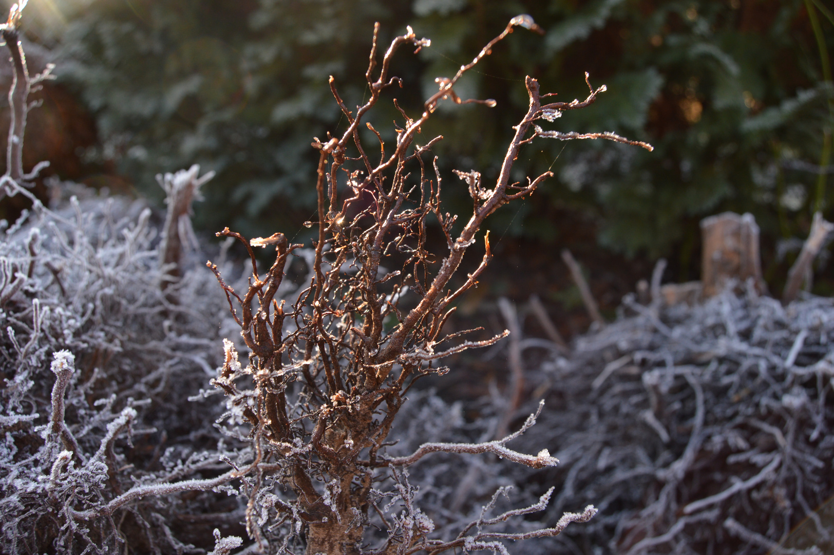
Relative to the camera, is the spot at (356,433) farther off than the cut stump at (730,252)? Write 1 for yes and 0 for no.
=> 0
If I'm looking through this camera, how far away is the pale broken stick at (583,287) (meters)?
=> 0.932
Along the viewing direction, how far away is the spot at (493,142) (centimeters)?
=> 100.8
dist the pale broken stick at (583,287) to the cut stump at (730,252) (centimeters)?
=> 18.6
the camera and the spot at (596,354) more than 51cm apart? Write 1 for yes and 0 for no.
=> 1
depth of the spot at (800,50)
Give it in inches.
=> 38.9
